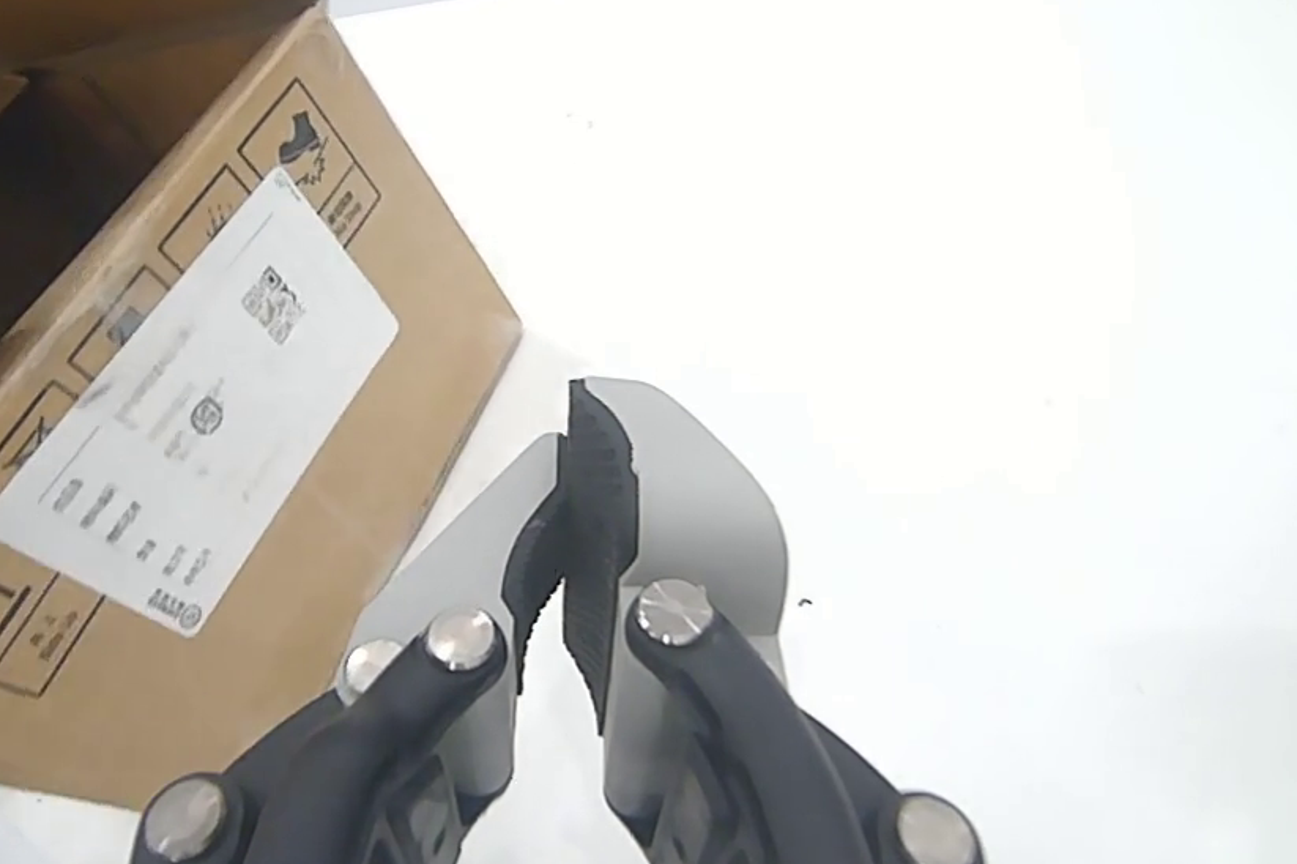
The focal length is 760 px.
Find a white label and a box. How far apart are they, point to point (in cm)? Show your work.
White label: pixel (153, 487), depth: about 20.6 cm
Box: pixel (55, 633), depth: about 18.9 cm
Gap across the image: about 3.9 cm
Depth gap = 20.6 - 18.9 = 1.7 cm
Straight-line distance = sqrt(gap across the image^2 + depth gap^2) = sqrt(3.9^2 + 1.7^2) = 4.3 cm
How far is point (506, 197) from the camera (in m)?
0.421
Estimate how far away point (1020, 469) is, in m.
0.239
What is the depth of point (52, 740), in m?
0.193
